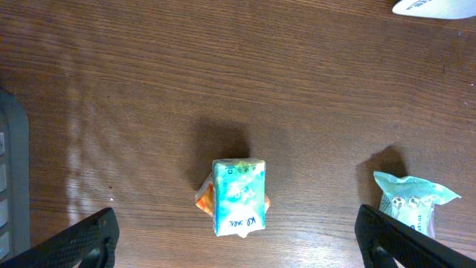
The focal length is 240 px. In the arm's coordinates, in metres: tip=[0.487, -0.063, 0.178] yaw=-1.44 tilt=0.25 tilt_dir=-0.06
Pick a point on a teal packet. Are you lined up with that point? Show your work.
Teal packet: at (239, 173)
Where the gripper would land: (229, 130)
Offset right in the picture ≈ 0.009 m
Offset up in the picture ≈ -0.034 m
Picture right, in the arm's axes = (cos(yaw), sin(yaw)) = (cos(-1.44), sin(-1.44)) = (0.130, -0.991)
Picture up, in the arm's axes = (-sin(yaw), cos(yaw)) = (0.991, 0.130)
Move = offset right × picture right + offset up × picture up = 0.009 × (0.130, -0.991) + (-0.034) × (0.991, 0.130) = (-0.033, -0.013) m
New position = tip + move = (0.487, -0.063) + (-0.033, -0.013) = (0.454, -0.076) m
Length of the move = √((-0.033)² + (-0.013)²) = 0.035 m
Lined up (within 0.02 m)? 0.035 ≥ 0.02, so no
